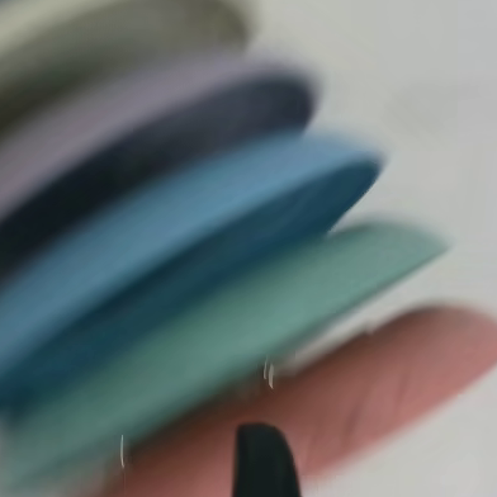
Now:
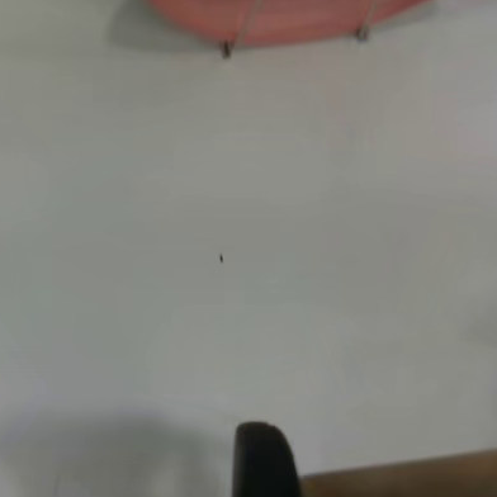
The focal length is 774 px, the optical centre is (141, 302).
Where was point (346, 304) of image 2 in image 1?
out of view
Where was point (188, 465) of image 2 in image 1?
out of view
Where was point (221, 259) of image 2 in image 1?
out of view
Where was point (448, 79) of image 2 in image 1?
[403, 438]
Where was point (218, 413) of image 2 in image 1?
out of view
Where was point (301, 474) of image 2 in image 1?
out of view
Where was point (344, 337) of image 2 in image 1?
out of view
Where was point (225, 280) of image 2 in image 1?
out of view
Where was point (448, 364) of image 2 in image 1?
out of view
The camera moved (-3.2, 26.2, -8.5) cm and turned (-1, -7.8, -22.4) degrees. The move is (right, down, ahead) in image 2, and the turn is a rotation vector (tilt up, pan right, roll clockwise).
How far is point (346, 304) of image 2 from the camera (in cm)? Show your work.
Match in image 1: out of view, so can't triangulate
Depth ≈ 46.4 cm
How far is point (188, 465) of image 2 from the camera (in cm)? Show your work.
Match in image 1: out of view, so can't triangulate
Depth ≈ 45.2 cm
